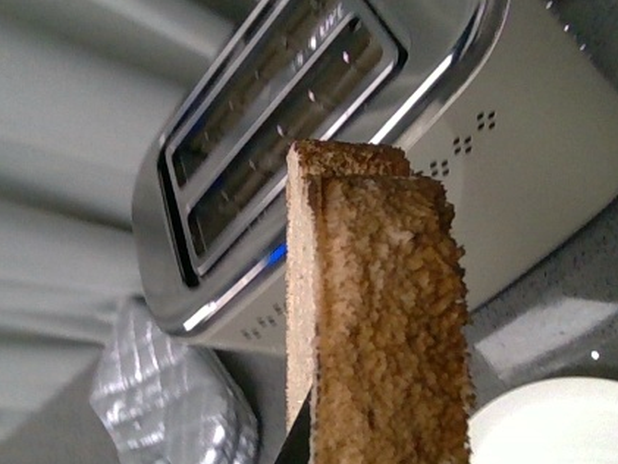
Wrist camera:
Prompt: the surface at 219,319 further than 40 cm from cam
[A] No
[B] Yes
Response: [A] No

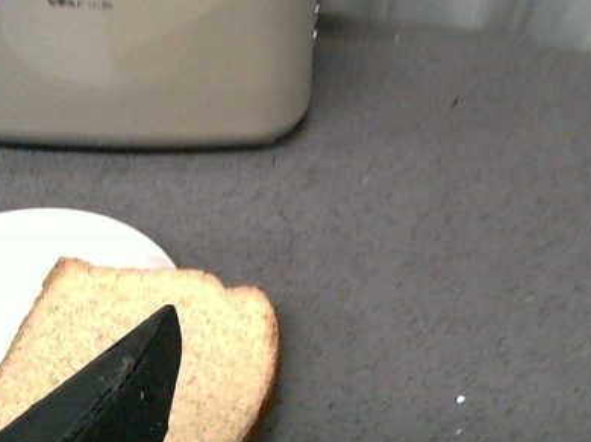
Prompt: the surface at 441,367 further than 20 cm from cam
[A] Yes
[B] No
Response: [A] Yes

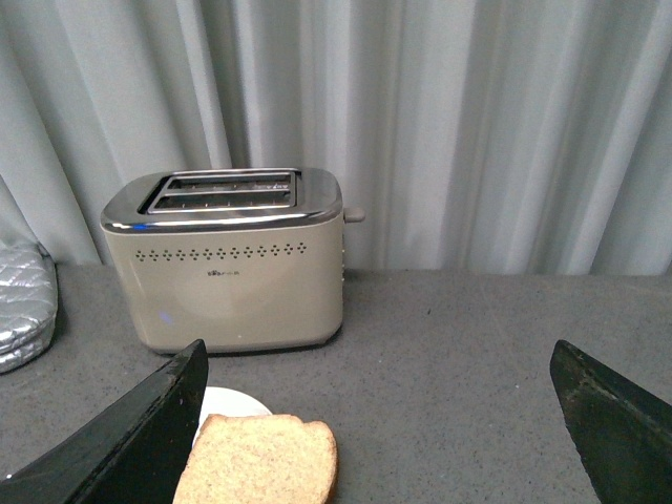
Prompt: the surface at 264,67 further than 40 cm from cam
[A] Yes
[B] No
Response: [A] Yes

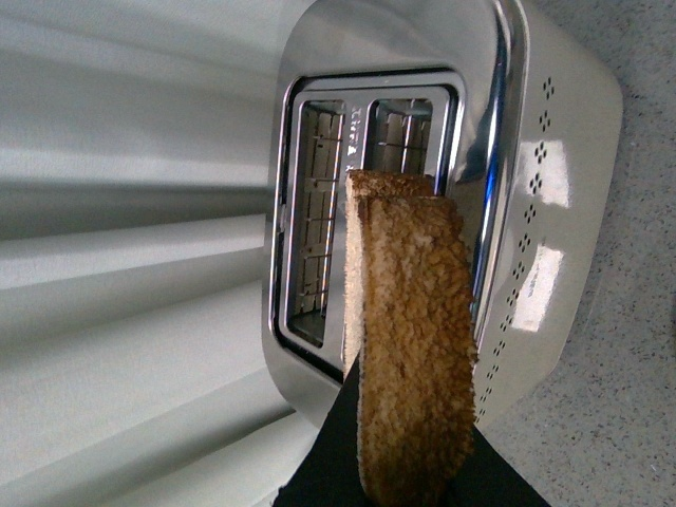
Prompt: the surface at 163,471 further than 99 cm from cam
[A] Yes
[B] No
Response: [B] No

